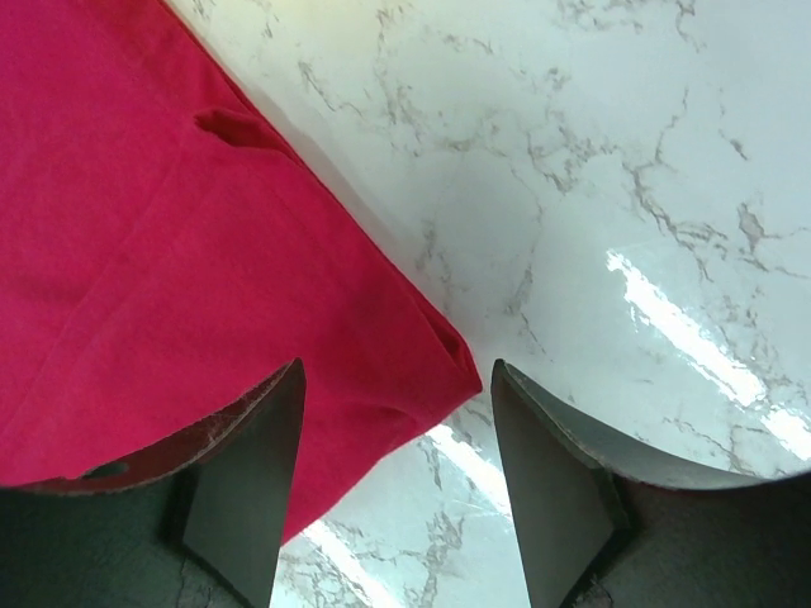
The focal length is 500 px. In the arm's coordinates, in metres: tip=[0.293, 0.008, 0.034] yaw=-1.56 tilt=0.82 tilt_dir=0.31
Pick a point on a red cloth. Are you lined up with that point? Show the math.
Red cloth: pixel (179, 259)
Where the gripper would land if lowered straight down: (411, 363)
Offset right in the image ≈ -0.092 m
Offset up in the image ≈ 0.035 m
Image right, in the arm's axes = (cos(yaw), sin(yaw)) = (cos(-1.56), sin(-1.56)) = (0.011, -1.000)
Image up, in the arm's axes = (-sin(yaw), cos(yaw)) = (1.000, 0.011)
Move = offset right × image right + offset up × image up = -0.092 × (0.011, -1.000) + 0.035 × (1.000, 0.011) = (0.034, 0.092) m
New position = tip + move = (0.293, 0.008) + (0.034, 0.092) = (0.327, 0.100) m
Distance to move = √(0.034² + 0.092²) = 0.098 m
Lined up (within 0.02 m)? 0.098 ≥ 0.02, so no
